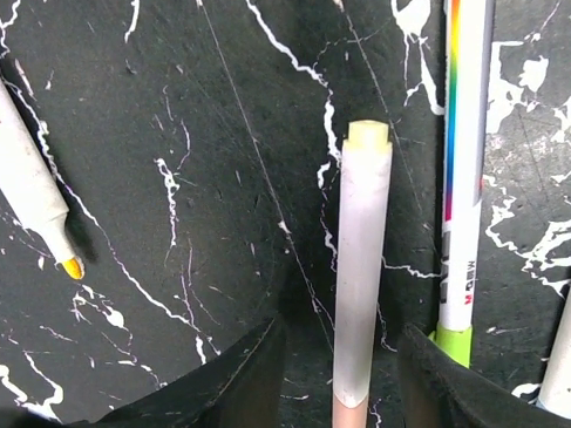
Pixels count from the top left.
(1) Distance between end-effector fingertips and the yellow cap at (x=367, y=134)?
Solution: 63 millimetres
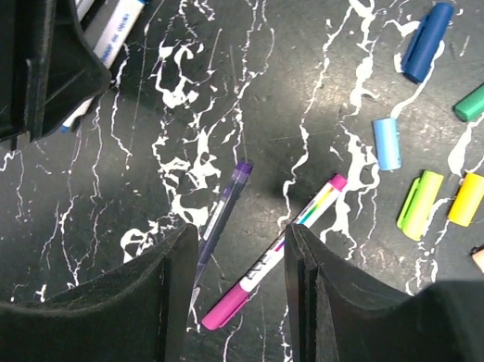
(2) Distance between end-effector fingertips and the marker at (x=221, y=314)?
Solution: 127 millimetres
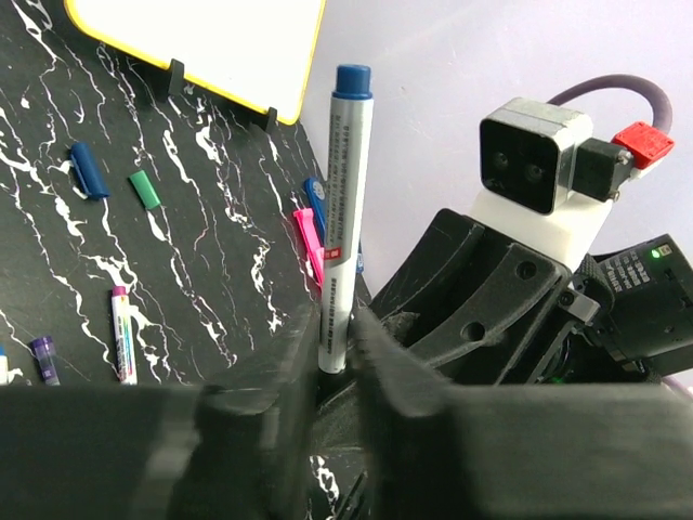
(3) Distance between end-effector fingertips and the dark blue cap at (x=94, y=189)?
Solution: 246 millimetres
